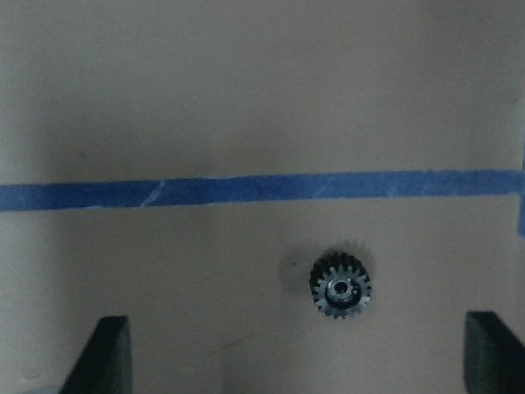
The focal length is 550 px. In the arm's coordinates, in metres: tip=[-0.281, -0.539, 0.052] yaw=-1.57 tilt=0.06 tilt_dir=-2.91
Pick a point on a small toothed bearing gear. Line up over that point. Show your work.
Small toothed bearing gear: at (338, 281)
Spot straight below the gripper: (283, 260)
Offset right in the picture ≈ 0.019 m
Offset up in the picture ≈ -0.006 m
Picture right, in the arm's axes = (cos(yaw), sin(yaw)) = (cos(-1.57), sin(-1.57)) = (0.001, -1.000)
Picture up, in the arm's axes = (-sin(yaw), cos(yaw)) = (1.000, 0.001)
Move = offset right × picture right + offset up × picture up = 0.019 × (0.001, -1.000) + (-0.006) × (1.000, 0.001) = (-0.006, -0.019) m
New position = tip + move = (-0.281, -0.539) + (-0.006, -0.019) = (-0.287, -0.558) m
Length of the move = √((-0.006)² + (-0.019)²) = 0.01992 m
Lined up to begin with (within 0.02 m)? 0.01992 < 0.02, so yes
